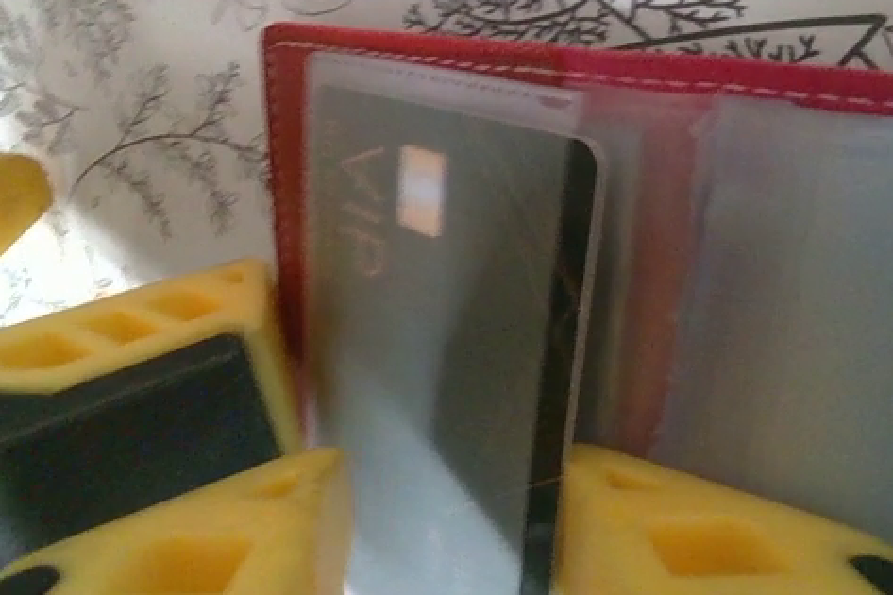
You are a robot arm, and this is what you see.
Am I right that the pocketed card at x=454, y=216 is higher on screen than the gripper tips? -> yep
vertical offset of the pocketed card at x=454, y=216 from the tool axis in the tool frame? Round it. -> up by 0.03 m
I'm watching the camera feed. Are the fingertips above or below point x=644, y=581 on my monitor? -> above
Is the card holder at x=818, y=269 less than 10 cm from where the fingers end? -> yep
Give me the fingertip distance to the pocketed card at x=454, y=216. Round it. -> 0.03 m
